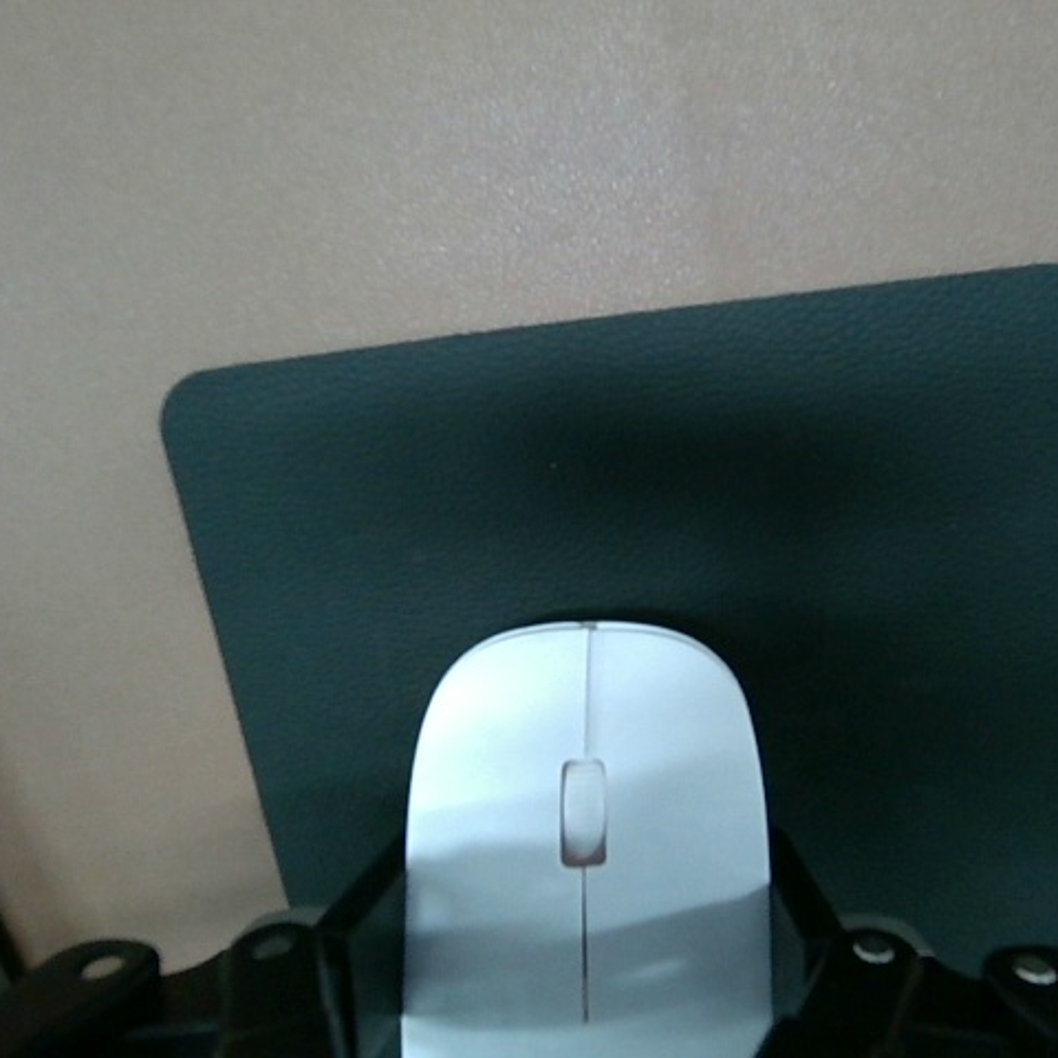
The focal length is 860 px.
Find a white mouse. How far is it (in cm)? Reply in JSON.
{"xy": [589, 827], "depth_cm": 13.6}
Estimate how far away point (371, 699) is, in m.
0.158
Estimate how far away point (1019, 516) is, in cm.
14.4
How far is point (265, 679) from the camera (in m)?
0.157
